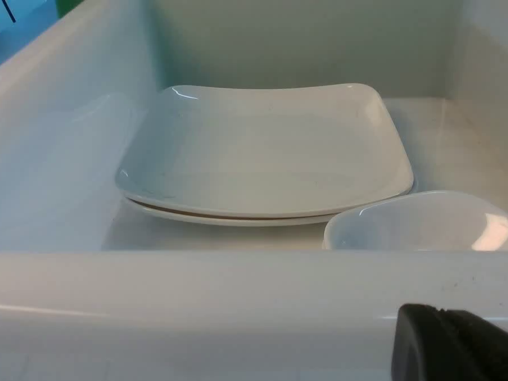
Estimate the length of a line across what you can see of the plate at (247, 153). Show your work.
Real size ≈ 24.0 cm
Opposite edges: (126, 153), (404, 149)
Apparent size = √((404 − 126)² + (153 − 149)²) = 278 px
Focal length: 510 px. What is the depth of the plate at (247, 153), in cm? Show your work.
Distance = focal length × real size / apparent size = 510 × 24.0 / 278 = 44.0 cm
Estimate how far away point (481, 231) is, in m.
0.31
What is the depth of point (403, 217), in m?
0.32
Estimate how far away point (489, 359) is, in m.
0.09
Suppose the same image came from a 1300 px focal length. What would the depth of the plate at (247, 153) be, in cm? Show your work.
Distance = focal length × real size / apparent size = 1300 × 24.0 / 278 = 112.2 cm
